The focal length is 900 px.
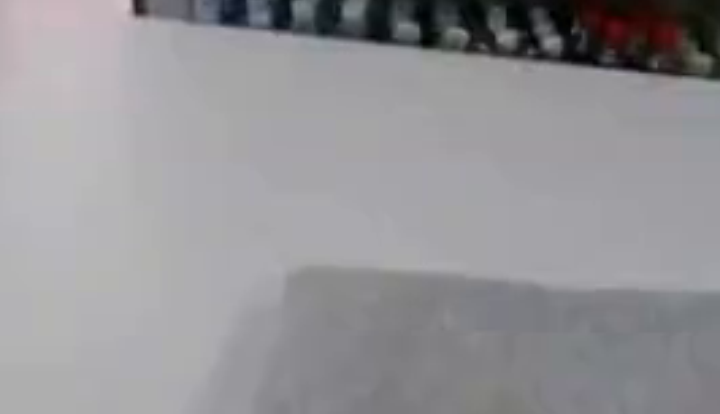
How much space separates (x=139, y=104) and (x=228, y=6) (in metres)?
0.97

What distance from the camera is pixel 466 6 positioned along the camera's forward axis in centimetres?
148.7

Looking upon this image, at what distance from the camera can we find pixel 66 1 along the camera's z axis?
193.1 cm

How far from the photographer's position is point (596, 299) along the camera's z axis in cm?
32.1

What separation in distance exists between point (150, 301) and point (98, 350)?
0.03 meters

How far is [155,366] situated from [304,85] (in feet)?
0.79

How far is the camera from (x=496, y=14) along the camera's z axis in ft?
4.57

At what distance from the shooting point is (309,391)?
0.26 m

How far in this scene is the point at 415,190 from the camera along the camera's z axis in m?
0.39

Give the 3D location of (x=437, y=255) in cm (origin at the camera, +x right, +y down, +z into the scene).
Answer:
(2.9, 1.9, 34.0)

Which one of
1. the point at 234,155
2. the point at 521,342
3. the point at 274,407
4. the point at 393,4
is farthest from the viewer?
the point at 393,4

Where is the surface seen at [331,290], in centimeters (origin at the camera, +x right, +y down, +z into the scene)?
(-1.0, 2.9, 30.7)

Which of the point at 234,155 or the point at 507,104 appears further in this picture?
the point at 507,104

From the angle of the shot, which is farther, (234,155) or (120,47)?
(120,47)

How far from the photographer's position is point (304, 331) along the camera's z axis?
28.6 centimetres

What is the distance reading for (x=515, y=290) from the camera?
320 millimetres

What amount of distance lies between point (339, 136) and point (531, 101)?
126 mm

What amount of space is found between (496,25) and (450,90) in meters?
0.91

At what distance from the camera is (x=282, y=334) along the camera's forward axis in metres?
0.28

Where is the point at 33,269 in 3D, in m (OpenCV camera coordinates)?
(-0.113, 0.021, 0.304)

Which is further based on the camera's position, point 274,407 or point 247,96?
point 247,96

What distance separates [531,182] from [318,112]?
0.11 m

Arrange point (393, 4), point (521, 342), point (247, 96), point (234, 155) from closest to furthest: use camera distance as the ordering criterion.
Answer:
point (521, 342)
point (234, 155)
point (247, 96)
point (393, 4)
